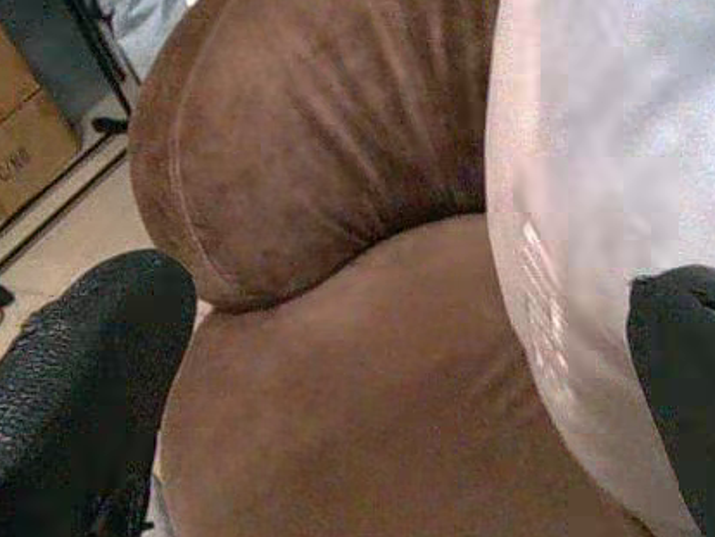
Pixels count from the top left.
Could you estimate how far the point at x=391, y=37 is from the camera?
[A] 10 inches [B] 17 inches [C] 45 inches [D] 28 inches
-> [D]
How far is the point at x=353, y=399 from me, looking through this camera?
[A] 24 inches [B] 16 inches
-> [A]
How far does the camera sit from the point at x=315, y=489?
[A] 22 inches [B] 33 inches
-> [A]
